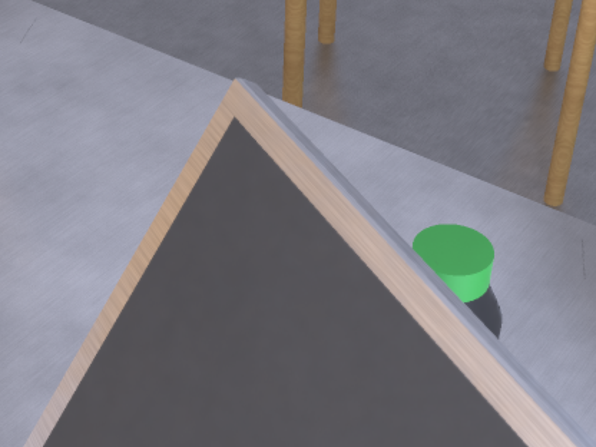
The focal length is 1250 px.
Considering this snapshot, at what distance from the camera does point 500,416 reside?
0.27m

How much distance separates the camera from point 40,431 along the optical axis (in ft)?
1.30

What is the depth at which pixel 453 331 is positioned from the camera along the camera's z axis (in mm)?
280

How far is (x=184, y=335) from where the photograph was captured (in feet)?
1.15

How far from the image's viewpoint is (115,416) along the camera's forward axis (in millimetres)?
367

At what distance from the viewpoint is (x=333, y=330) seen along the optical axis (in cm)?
30.8

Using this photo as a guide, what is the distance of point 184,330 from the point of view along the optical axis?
352 millimetres

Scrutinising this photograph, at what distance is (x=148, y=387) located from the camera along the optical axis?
14.11 inches
